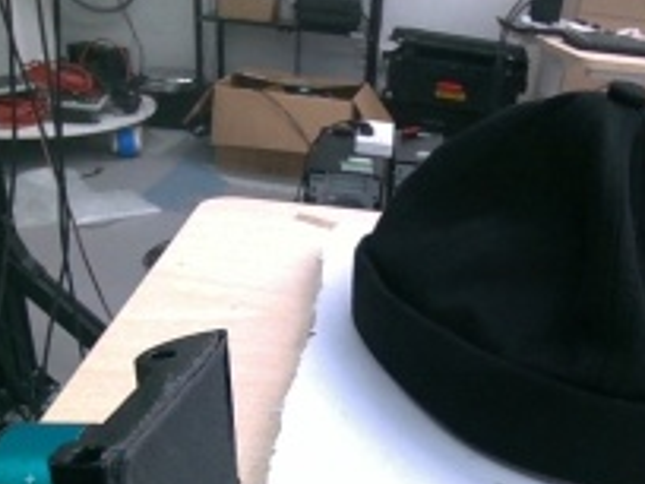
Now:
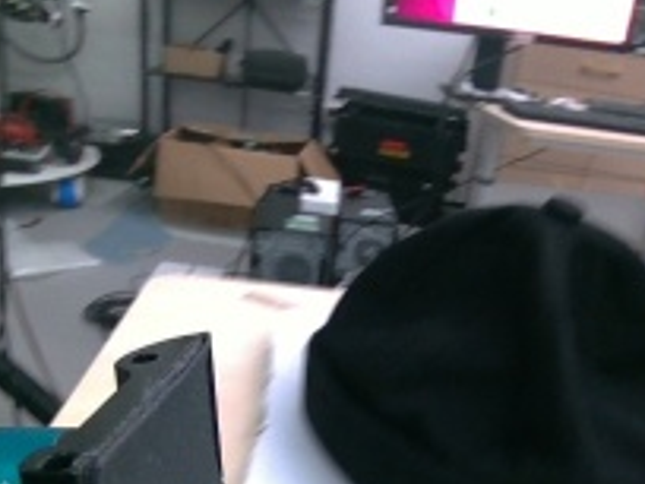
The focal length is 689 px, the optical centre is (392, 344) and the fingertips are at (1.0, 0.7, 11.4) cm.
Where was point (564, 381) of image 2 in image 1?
[625, 270]
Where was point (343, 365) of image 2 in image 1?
[392, 267]
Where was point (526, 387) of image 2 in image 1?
[585, 279]
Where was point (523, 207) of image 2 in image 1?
[585, 92]
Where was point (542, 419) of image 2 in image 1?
[600, 310]
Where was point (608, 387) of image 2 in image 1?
out of view
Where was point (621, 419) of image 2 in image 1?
out of view
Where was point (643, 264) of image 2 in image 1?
out of view
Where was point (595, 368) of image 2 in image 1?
out of view
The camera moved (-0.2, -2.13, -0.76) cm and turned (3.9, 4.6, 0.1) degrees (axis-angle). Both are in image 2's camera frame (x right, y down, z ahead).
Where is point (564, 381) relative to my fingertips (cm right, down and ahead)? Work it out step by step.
Match in image 1: (625, 270)
Lens distortion: small
With the camera's turn undone = (625, 270) rotated by (-3.9, -4.6, -0.1) degrees = (564, 318)
Disparity in y = 318 - 381 = -63 px
Pixels from centre = 318 - 344 = -26 px
Depth = (focal length * move down - pixels from centre * move ahead) / disparity = (689 * (-2.13) - (-26) * (-0.76)) / (-63) = (-1467.57 - 19.76) / (-63) = -1487.33 / (-63) = 23.6 cm
Right of the camera = (x - centre x) * depth / focal length = (564 - 392) * 23.6 / 689 = 5.9 cm
Down from the camera = (y - centre y) * depth / focal length = (381 - 344) * 23.6 / 689 = 1.3 cm
From the fingertips = (right, down, depth) - fingertips = (5.9, 1.3, 23.6) - (1.0, 0.7, 11.4) = (4.9, 0.6, 12.2) cm
Between the fingers? no
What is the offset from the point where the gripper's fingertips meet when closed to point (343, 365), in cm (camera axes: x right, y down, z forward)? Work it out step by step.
Match in image 1: (392, 267)
Lens distortion: small
With the camera's turn undone = (392, 267) rotated by (-3.9, -4.6, -0.1) degrees = (337, 314)
Disparity in y = 314 - 365 = -51 px
Pixels from centre = 314 - 344 = -30 px
Depth = (focal length * move down - pixels from centre * move ahead) / disparity = (689 * (-2.13) - (-30) * (-0.76)) / (-51) = (-1467.57 - 22.8) / (-51) = -1490.37 / (-51) = 29.2 cm
Right of the camera = (x - centre x) * depth / focal length = (343 - 392) * 29.2 / 689 = -2.1 cm
Down from the camera = (y - centre y) * depth / focal length = (365 - 344) * 29.2 / 689 = 0.9 cm
From the fingertips = (right, down, depth) - fingertips = (-2.1, 0.9, 29.2) - (1.0, 0.7, 11.4) = (-3.1, 0.2, 17.8) cm
Between the fingers? no
